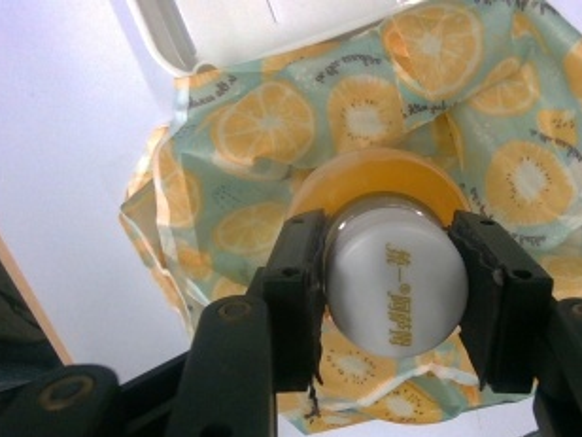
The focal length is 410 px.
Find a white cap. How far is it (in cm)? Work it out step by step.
Pixel: (395, 277)
Edge pixels: (387, 206), (404, 356)
Size in the image = sqrt((404 - 387)**2 + (356 - 206)**2) = 151 px
Physical size ~ 3.4 cm
Distance = focal length * physical size / size in the image = 410 * 3.4 / 151 = 9.2 cm
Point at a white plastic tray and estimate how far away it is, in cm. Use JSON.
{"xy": [216, 33], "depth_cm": 25.1}
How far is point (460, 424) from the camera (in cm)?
32.2
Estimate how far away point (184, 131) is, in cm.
20.1
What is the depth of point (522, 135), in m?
0.227
